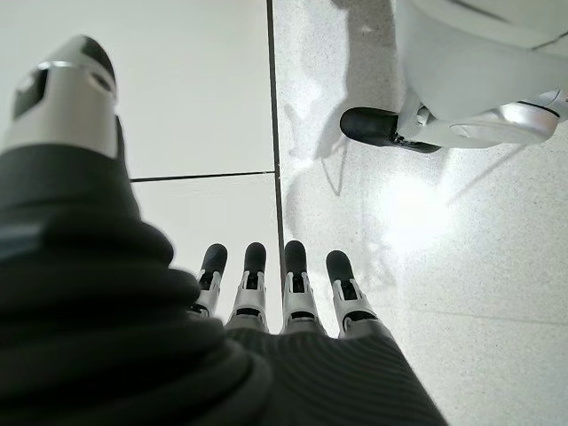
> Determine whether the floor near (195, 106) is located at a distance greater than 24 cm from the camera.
yes
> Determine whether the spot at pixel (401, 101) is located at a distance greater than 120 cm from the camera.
no
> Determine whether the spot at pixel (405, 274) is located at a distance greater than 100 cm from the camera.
no
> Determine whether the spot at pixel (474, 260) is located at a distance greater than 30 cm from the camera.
yes
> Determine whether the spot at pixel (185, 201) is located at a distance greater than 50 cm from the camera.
no
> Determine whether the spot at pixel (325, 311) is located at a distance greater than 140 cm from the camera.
no
